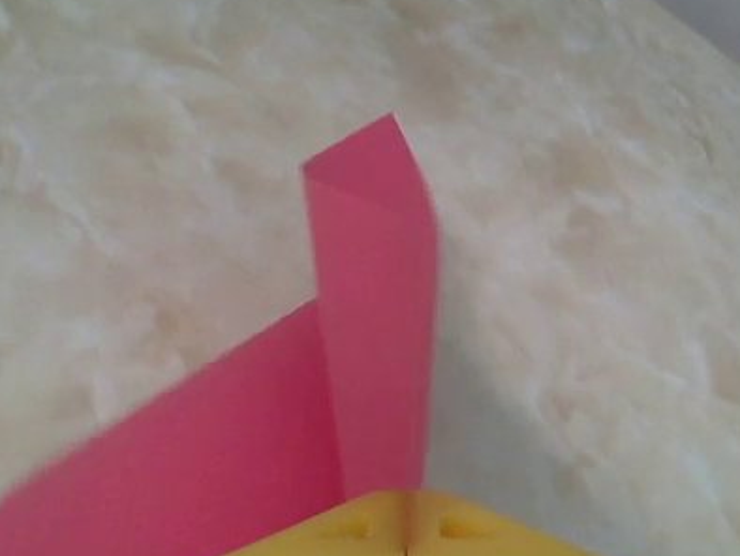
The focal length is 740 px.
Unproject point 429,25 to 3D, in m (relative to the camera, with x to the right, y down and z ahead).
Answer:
(0.032, -0.137, 0.394)

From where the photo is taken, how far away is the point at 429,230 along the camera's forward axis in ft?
0.993

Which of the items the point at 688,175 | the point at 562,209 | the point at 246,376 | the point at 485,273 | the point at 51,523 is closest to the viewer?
the point at 51,523

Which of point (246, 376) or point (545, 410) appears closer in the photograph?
point (246, 376)

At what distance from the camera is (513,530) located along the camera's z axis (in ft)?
0.260

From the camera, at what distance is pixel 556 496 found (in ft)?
0.811

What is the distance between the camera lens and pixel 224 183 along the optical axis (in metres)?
0.286

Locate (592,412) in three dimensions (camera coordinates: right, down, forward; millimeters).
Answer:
(83, 50, 272)

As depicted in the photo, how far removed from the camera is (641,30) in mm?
466

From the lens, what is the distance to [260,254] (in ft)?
0.889

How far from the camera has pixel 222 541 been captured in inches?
8.02

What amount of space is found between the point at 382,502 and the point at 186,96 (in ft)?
0.840

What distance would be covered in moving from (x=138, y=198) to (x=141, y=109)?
0.047 meters

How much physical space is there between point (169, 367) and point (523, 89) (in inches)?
9.60

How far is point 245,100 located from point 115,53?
5.7 centimetres

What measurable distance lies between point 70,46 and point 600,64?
286mm

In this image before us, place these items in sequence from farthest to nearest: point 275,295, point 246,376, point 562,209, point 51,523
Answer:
point 562,209, point 275,295, point 246,376, point 51,523

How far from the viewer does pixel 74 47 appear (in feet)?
1.004

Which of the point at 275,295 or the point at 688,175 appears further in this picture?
the point at 688,175

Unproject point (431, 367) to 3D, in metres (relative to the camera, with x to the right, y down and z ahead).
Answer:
(0.022, 0.031, 0.263)

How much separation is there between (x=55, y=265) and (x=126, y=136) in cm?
6.6

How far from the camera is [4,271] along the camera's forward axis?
9.40 inches
